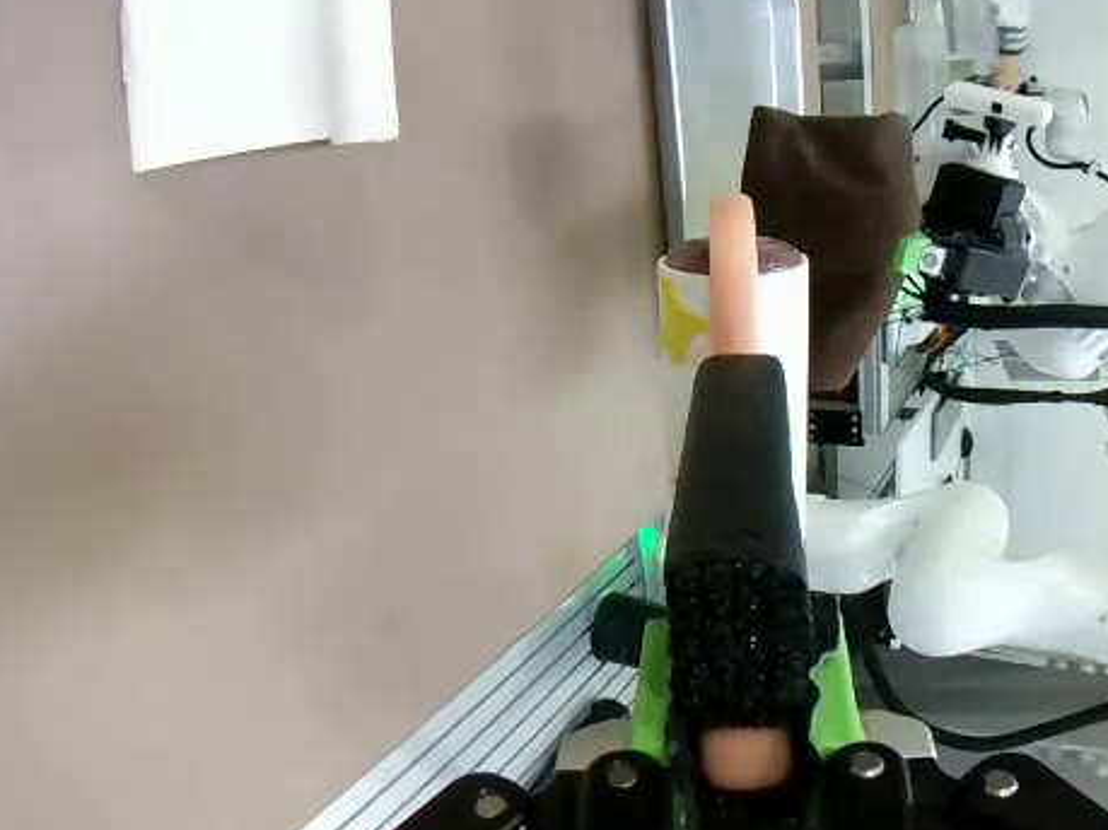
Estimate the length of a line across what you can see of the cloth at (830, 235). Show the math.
Physical span ≈ 15.7 cm
Endpoints: (830, 117), (830, 389)
Apparent span = 389 − 117 = 272 px
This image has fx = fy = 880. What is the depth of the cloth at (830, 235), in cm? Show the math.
Distance from the camera = focal length × physical span ÷ apparent span = 880 × 15.7 ÷ 272 = 50.8 cm
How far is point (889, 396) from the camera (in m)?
2.119
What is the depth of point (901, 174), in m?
0.471
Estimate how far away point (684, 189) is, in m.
0.666
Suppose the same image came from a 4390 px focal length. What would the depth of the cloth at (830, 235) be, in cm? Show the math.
Distance from the camera = focal length × physical span ÷ apparent span = 4390 × 15.7 ÷ 272 = 253.4 cm
